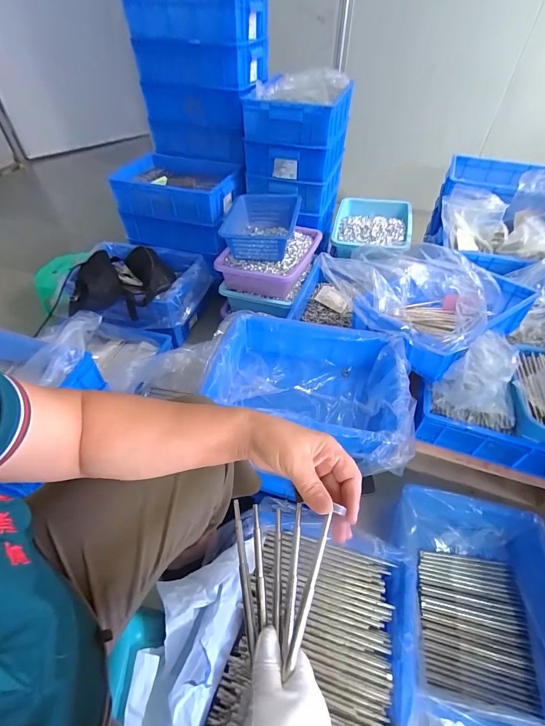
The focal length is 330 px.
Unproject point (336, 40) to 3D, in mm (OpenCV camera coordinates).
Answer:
(338, -1673, 2001)

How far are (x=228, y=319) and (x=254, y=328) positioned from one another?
0.232 feet

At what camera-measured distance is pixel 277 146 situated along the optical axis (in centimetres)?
122.2

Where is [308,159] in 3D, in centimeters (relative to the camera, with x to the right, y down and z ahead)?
(11.9, -66.2, 120.5)

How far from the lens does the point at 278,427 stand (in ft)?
1.09

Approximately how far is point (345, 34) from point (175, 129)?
1153 mm

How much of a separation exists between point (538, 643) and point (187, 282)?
138.2cm

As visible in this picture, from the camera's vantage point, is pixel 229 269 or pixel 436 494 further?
pixel 229 269

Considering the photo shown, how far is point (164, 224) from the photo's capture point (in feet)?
4.41

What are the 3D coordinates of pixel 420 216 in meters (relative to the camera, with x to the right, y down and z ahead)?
(0.798, -0.758, 1.894)

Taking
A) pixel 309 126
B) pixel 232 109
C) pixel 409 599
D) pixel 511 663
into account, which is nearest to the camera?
pixel 409 599

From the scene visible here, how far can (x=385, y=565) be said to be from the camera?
0.56 meters

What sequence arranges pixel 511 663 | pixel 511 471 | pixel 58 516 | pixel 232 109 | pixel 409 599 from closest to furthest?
1. pixel 58 516
2. pixel 409 599
3. pixel 511 663
4. pixel 511 471
5. pixel 232 109

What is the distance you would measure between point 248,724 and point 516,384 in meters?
0.84

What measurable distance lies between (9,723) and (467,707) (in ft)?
2.21

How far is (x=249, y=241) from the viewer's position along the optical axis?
1109 millimetres

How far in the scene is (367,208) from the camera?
148.4cm

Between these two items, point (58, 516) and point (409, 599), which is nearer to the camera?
point (58, 516)

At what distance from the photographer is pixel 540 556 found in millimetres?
700

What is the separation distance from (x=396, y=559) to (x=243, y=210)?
3.966 feet

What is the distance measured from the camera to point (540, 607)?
63.6 cm

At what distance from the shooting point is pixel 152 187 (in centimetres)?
129.9

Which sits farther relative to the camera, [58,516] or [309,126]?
[309,126]
